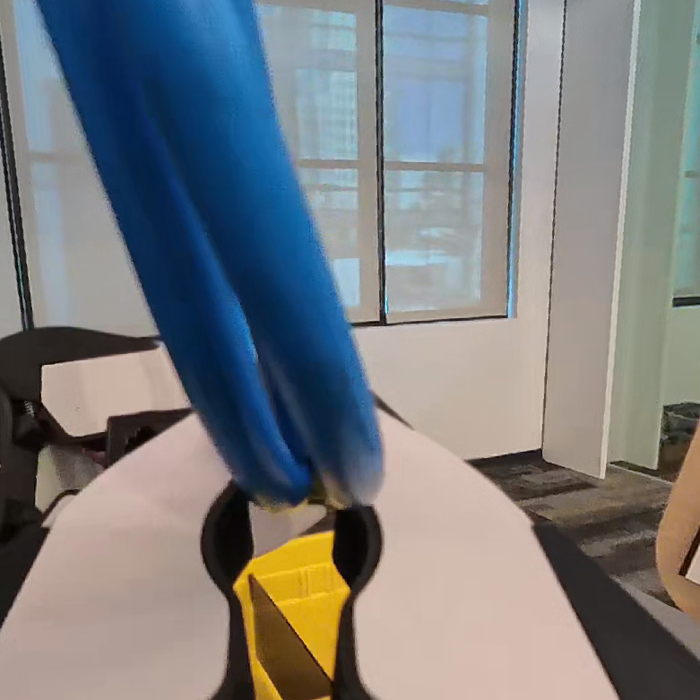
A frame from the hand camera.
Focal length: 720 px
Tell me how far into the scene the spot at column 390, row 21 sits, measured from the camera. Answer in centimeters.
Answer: Estimated at 333.6 cm.
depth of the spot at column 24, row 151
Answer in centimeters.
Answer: Close to 268.1 cm.
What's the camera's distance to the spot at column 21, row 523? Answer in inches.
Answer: About 8.6 in from the camera.
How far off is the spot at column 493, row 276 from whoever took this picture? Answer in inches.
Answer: That's 146.3 in.
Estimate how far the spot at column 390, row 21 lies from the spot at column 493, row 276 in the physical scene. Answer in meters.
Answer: roughly 1.237 m
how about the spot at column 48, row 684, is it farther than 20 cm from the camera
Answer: no
